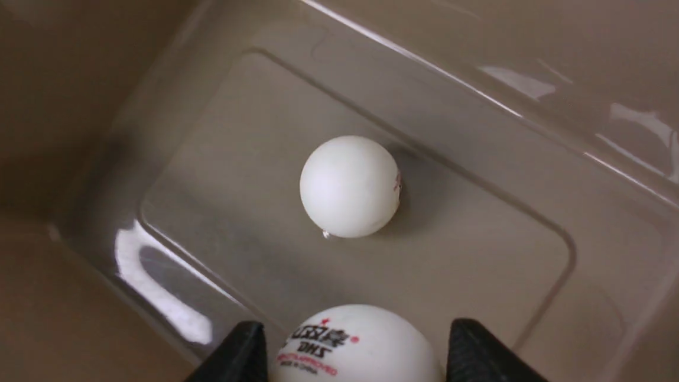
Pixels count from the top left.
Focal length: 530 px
Can you estimate how wide the white ball at 348,175 actually is?
=> Approx. 1.6 in.
